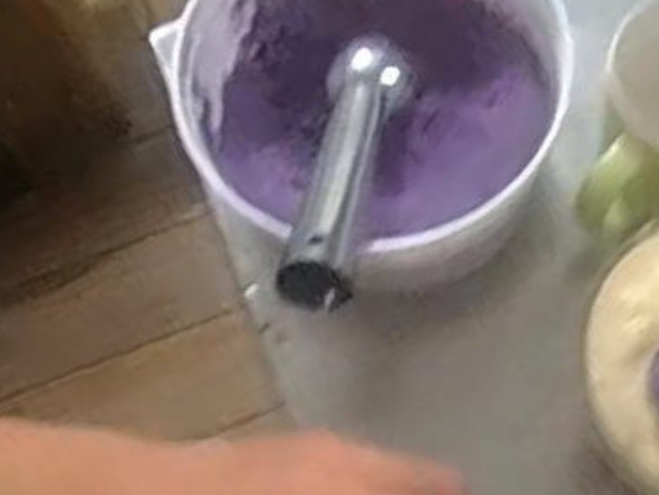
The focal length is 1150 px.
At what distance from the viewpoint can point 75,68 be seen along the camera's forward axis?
1.428 meters

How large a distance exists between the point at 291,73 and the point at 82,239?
1032 millimetres

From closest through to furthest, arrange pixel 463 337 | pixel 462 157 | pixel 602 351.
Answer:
1. pixel 602 351
2. pixel 462 157
3. pixel 463 337

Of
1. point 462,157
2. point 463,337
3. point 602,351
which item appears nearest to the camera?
point 602,351

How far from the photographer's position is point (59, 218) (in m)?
1.550

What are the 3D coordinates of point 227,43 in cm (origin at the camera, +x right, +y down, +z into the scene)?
(-4.7, -9.6, 55.5)

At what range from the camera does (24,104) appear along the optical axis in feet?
4.701

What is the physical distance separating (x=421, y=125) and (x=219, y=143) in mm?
95

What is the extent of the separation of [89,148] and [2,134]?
0.109 m

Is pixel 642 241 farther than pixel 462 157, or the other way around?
pixel 462 157

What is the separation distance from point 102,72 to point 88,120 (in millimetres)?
68

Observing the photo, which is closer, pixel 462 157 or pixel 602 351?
pixel 602 351

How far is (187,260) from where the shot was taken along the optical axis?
1.504 metres

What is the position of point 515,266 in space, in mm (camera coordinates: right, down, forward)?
(95, 10, 577)

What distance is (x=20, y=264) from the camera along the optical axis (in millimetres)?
1561

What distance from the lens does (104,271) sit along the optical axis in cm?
152.3

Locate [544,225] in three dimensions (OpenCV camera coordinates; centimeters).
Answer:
(10.8, -1.1, 56.9)

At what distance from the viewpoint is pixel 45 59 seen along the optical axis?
139.9 centimetres

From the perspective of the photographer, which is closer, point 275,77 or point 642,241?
point 642,241

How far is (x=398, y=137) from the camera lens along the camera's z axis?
54.5cm

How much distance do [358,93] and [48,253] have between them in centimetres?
110.4

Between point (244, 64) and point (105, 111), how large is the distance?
0.953 m

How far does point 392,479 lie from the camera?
393mm
